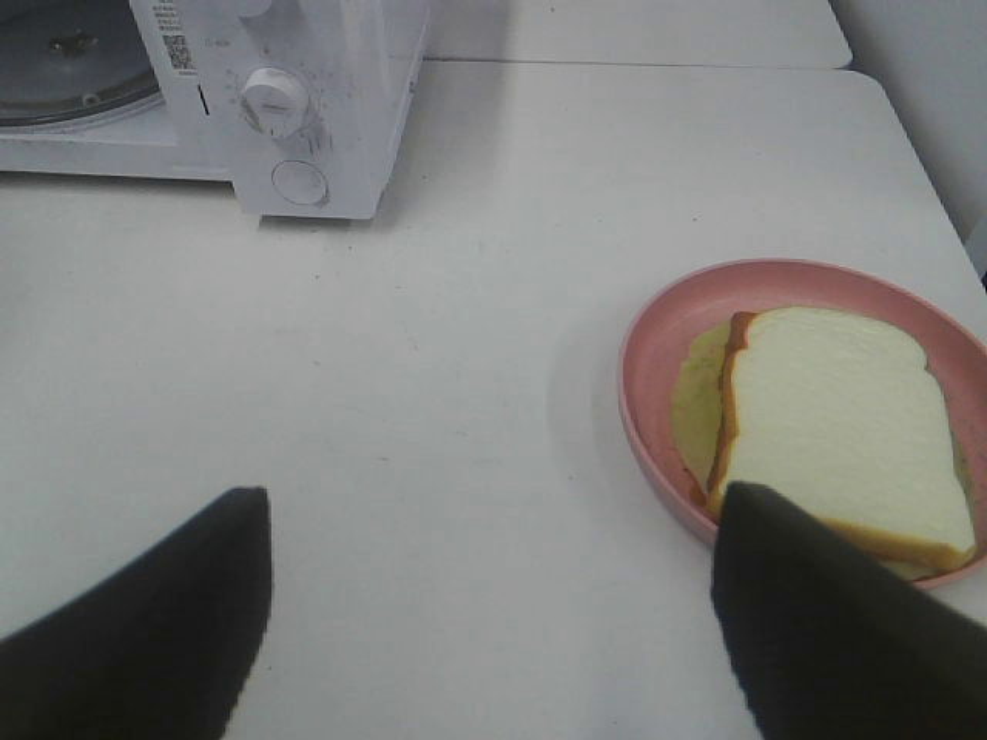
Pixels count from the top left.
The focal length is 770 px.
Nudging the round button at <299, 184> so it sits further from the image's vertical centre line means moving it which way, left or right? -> left
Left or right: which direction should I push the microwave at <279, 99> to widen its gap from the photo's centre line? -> left
